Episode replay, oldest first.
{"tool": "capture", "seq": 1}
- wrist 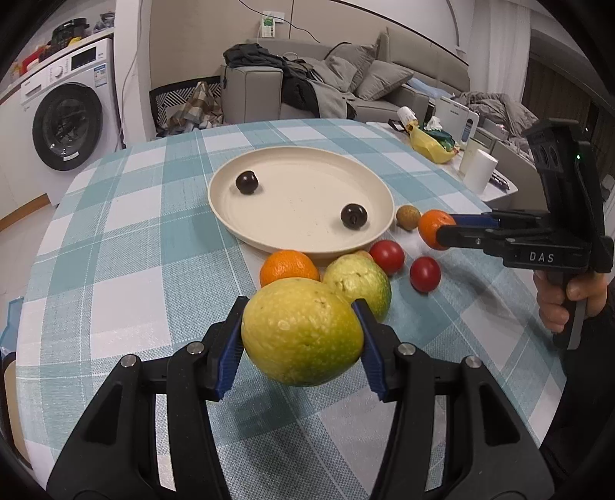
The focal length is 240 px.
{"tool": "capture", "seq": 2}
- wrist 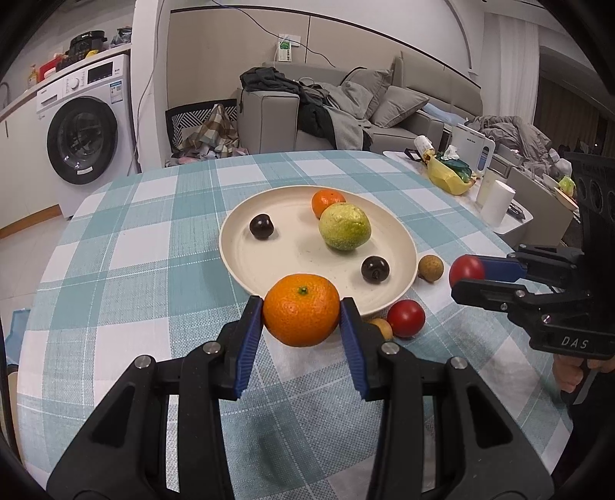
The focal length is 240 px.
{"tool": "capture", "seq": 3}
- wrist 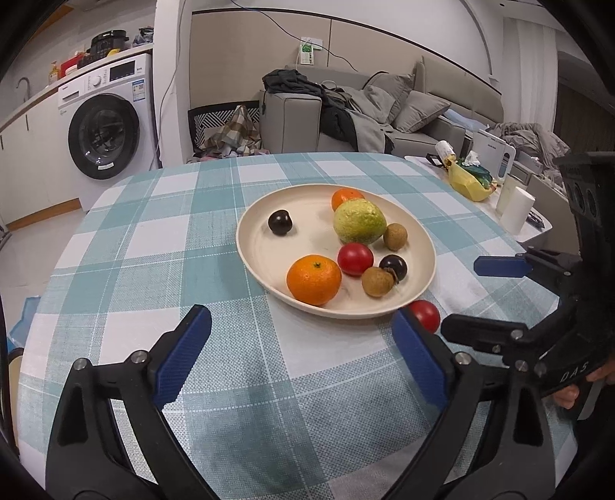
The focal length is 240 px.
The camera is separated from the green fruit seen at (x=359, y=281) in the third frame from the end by 6.0 inches.
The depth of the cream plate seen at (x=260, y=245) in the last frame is 10.2 inches.
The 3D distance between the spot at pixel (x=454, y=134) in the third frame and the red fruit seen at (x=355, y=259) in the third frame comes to 72.3 inches.
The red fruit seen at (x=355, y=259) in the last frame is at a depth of 8.6 inches.
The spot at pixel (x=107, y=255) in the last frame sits 8.9 inches from the camera.
